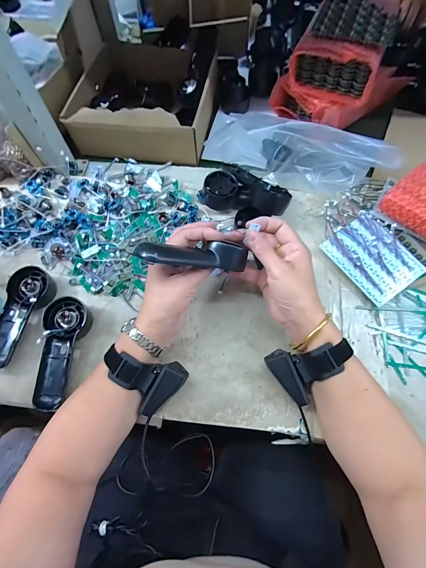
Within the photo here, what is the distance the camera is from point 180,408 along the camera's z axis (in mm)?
376

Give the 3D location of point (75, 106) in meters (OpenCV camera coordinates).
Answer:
(-0.256, -0.329, 0.553)

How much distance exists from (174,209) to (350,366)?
0.362 m

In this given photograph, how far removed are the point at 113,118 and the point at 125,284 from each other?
0.299 metres

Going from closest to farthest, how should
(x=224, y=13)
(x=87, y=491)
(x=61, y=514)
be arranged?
(x=61, y=514)
(x=87, y=491)
(x=224, y=13)

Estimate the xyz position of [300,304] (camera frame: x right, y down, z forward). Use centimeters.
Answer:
(10.0, 2.4, 32.6)

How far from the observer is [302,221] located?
0.500m

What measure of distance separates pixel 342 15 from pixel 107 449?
748 mm

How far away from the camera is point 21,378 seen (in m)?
0.397

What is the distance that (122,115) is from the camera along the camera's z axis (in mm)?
505

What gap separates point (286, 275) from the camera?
0.330 metres

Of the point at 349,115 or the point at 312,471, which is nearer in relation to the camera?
the point at 312,471

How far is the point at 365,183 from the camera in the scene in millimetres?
527

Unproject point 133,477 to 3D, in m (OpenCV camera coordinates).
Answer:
(-0.128, 0.312, 0.443)

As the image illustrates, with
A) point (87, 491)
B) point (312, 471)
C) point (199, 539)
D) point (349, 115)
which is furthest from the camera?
point (349, 115)

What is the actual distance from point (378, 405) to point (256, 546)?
238mm

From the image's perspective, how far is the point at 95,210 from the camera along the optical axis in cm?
50.7

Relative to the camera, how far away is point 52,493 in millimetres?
279

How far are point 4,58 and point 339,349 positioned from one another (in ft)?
1.873

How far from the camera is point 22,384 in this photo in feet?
1.299

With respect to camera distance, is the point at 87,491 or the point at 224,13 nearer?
the point at 87,491

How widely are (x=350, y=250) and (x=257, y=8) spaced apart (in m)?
0.603

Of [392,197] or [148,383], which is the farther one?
[392,197]
